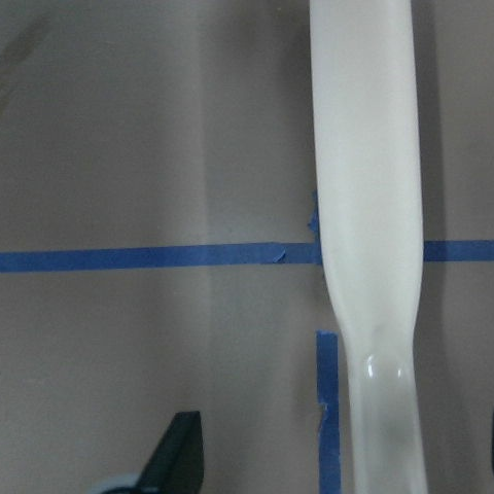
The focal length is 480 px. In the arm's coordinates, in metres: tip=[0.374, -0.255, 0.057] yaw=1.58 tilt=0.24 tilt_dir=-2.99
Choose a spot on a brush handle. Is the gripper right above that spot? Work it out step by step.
Brush handle: pixel (361, 38)
Going straight down, the gripper lands at: (338, 385)
Error right in the image ~ 0.013 m
Error up in the image ~ 0.142 m
Image right, in the arm's axes = (cos(yaw), sin(yaw)) = (cos(1.58), sin(1.58)) = (-0.009, 1.000)
Image up, in the arm's axes = (-sin(yaw), cos(yaw)) = (-1.000, -0.009)
Move = error right * image right + error up * image up = 0.013 * (-0.009, 1.000) + 0.142 * (-1.000, -0.009) = (-0.142, 0.012) m
New position = tip + move = (0.374, -0.255) + (-0.142, 0.012) = (0.232, -0.243) m
Length of the move = sqrt((-0.142)**2 + 0.012**2) = 0.143 m
Lined up (within 0.02 m)? 0.143 >= 0.02, so no
